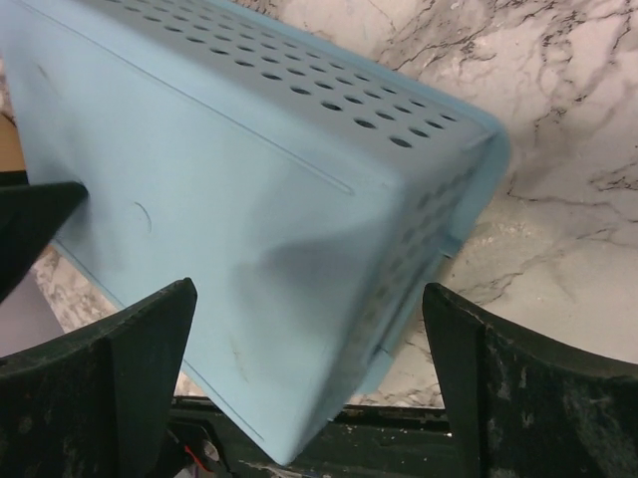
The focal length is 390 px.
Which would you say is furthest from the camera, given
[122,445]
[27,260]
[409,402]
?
[409,402]

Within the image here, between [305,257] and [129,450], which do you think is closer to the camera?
[129,450]

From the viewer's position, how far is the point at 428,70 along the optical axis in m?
0.179

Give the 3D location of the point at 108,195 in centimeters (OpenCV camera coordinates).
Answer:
(-12.3, -2.7, 22.3)

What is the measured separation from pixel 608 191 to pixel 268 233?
138mm

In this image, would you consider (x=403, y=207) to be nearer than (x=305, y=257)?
Yes

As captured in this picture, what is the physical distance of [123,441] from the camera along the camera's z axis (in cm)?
9.7

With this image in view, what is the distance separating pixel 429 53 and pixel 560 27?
0.052m

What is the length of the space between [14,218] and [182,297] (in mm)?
150

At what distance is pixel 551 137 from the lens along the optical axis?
0.161 m

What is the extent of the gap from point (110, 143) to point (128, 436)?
154 millimetres

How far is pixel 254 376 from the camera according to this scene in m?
0.198

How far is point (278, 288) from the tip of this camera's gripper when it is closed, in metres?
0.017

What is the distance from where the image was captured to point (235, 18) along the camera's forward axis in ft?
0.698

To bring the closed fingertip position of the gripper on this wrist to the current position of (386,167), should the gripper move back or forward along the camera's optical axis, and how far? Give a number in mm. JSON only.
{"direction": "back", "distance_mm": 31}

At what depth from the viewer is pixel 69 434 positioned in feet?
0.255

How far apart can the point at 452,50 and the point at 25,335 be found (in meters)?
0.779

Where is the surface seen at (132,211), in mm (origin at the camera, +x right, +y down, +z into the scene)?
(-104, -17, 212)

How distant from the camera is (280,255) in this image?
152 millimetres

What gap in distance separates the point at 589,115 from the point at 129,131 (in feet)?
0.655

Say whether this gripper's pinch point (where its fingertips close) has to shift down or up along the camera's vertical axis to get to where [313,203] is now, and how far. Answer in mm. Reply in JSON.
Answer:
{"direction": "up", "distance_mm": 32}

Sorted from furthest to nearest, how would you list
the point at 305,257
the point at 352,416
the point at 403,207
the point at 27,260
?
1. the point at 352,416
2. the point at 27,260
3. the point at 305,257
4. the point at 403,207

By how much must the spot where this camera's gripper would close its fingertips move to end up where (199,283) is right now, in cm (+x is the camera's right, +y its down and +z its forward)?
(-5.5, 0.1, 4.6)

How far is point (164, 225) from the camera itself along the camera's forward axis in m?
0.196

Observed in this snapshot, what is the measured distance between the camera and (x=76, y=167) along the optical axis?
0.234 metres

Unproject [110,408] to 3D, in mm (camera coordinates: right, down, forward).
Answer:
(-50, 40, 92)

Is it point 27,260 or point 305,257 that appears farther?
point 27,260
